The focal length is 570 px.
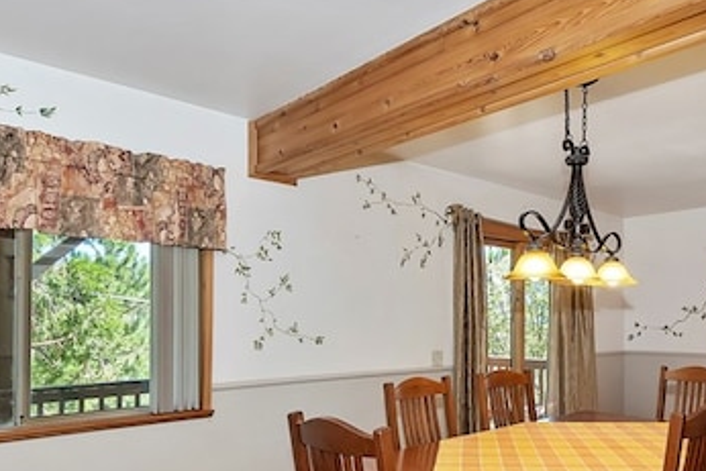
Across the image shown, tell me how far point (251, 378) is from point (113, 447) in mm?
719

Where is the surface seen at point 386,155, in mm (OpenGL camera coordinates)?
(248, 503, -3811)

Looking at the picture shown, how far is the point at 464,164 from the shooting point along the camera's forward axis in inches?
156

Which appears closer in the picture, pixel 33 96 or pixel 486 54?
pixel 486 54

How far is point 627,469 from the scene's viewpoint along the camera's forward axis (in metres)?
1.87

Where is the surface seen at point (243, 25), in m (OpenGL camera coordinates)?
(-0.36, 0.75, -2.30)

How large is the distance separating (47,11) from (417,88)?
1309 millimetres

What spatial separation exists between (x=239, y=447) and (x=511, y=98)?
2.29 meters

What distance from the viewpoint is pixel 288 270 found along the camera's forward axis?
3.41 m

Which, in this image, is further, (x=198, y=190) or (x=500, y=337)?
(x=500, y=337)

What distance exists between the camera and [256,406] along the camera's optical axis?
3.20 meters

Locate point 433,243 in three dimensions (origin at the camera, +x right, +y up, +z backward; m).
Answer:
(0.59, -0.07, -4.04)

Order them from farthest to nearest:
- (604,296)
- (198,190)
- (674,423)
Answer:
(604,296) → (198,190) → (674,423)

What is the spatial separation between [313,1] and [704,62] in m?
1.56

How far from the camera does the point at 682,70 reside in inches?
90.1

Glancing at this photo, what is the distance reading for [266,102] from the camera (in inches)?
122

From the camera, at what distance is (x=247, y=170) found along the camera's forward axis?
3.36m

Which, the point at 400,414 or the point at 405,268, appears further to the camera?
the point at 405,268

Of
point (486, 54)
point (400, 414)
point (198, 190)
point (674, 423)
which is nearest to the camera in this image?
point (674, 423)

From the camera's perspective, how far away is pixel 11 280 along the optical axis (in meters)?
2.76

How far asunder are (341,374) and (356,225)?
37.1 inches

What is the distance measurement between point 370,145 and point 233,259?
40.7 inches

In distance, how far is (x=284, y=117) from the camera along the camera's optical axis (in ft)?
10.2
